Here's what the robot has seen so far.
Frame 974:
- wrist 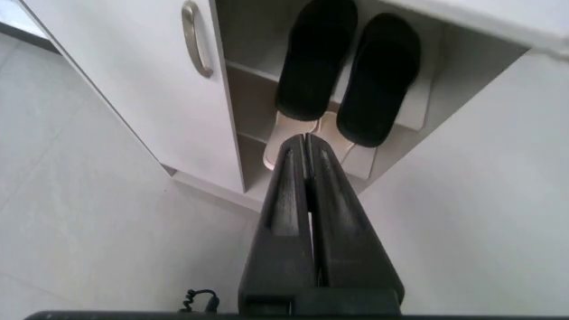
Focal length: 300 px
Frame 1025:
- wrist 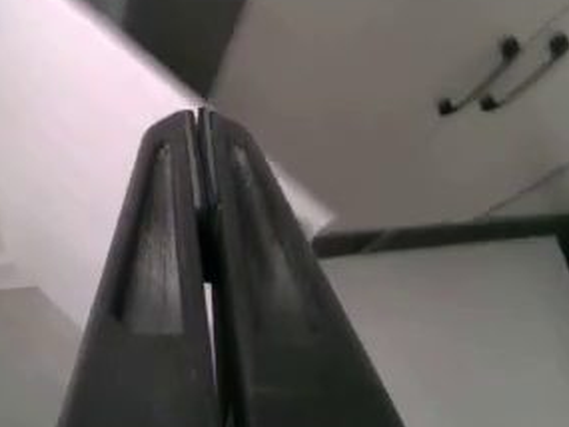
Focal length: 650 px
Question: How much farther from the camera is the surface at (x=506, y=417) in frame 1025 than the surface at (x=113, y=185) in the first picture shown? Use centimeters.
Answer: 23.8 centimetres

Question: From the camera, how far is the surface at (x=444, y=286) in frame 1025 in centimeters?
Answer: approximately 127.9 centimetres

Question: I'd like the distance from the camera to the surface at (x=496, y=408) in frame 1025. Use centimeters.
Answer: approximately 124.3 centimetres

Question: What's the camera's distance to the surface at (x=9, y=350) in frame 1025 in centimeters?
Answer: approximately 101.0 centimetres

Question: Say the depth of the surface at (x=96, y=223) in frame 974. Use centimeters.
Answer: approximately 98.8 centimetres

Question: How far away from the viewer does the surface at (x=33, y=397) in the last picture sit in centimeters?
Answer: approximately 100.0 centimetres

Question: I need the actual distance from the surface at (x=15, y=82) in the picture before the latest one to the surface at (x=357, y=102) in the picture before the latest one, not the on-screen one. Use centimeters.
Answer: approximately 137.2 centimetres

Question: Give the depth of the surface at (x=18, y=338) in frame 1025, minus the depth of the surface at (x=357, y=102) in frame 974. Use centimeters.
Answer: 56.5 centimetres

